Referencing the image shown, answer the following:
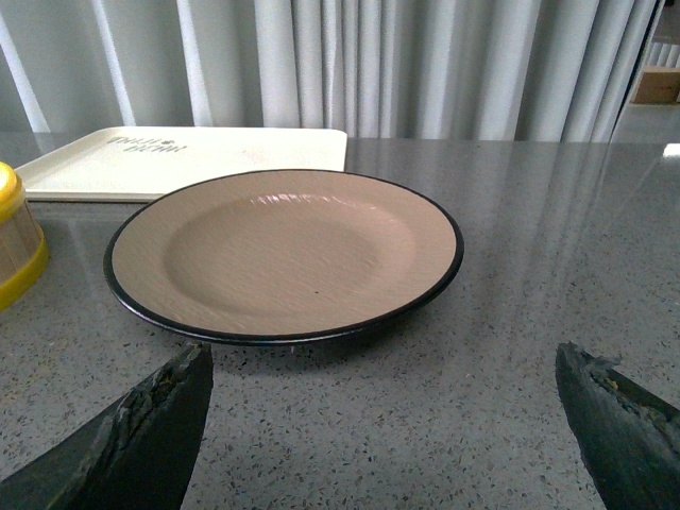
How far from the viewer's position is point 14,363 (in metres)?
0.24

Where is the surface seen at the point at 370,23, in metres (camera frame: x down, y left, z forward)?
(-0.332, -0.042, 0.590)

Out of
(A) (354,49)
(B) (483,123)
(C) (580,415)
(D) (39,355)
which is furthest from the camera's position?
(B) (483,123)

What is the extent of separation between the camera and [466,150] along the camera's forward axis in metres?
0.63

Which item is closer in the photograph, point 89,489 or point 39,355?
point 89,489

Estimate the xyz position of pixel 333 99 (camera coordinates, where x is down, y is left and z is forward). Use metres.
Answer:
(-0.248, 0.011, 0.650)

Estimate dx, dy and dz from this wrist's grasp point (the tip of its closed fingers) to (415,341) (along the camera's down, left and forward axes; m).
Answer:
(0.027, -0.038, 0.158)

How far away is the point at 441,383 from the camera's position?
0.23 metres

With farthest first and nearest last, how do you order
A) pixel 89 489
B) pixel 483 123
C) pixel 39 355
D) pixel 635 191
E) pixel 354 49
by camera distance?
pixel 483 123, pixel 354 49, pixel 635 191, pixel 39 355, pixel 89 489

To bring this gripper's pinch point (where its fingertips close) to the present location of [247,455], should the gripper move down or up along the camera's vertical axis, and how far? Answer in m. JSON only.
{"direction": "down", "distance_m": 0.066}

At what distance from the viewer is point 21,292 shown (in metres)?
0.30

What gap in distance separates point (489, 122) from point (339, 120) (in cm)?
24.2

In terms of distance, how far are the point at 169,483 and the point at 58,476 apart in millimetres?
26

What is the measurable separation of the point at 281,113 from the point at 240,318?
0.53 metres

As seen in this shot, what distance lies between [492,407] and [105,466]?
196mm

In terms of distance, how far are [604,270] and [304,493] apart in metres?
0.29

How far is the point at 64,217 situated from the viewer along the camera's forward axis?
41.5 cm

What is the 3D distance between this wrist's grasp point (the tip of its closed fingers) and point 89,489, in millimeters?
61

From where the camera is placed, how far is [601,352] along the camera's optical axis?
253 mm

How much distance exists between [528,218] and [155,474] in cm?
41.9

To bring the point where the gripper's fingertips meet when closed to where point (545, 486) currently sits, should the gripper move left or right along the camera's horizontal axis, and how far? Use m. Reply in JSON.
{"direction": "right", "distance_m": 0.080}

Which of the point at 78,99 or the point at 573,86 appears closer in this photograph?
the point at 573,86

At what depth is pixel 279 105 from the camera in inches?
26.14

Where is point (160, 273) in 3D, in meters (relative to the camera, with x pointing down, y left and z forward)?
(0.008, 0.109, 0.256)

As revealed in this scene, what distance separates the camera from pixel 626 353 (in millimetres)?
252

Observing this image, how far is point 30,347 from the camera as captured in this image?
254 millimetres

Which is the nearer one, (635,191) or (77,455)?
(77,455)
